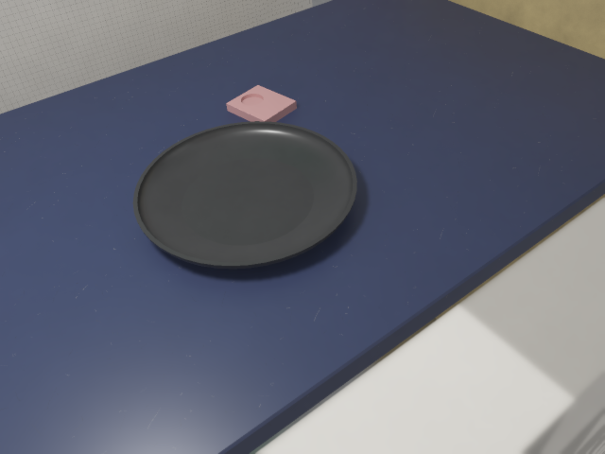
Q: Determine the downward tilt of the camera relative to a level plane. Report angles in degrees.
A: 44°.
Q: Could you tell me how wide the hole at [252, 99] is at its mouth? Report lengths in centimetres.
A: 3.0 centimeters.
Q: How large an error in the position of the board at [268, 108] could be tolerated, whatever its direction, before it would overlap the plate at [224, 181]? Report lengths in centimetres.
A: 2.2 centimeters.
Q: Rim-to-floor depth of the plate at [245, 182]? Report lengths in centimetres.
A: 2.2 centimeters.
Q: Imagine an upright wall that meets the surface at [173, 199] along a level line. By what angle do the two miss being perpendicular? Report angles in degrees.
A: 13°.
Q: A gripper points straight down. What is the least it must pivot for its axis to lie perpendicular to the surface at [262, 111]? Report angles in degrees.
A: 0°.
